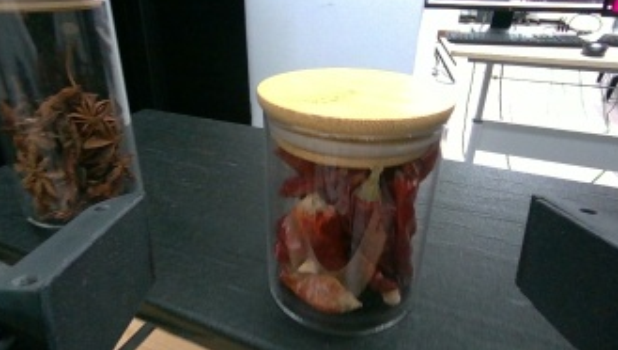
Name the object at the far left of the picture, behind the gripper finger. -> It is a glass jar of star anise.
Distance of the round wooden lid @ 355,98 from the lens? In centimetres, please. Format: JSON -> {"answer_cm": 13.9}
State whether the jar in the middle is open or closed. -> The jar in the middle is closed.
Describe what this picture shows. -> Two glass jars, one of dried red chillies and one of star anise, stand on a dark surface between two black gripper fingers, with a desk holding a keyboard and mouse in the background.
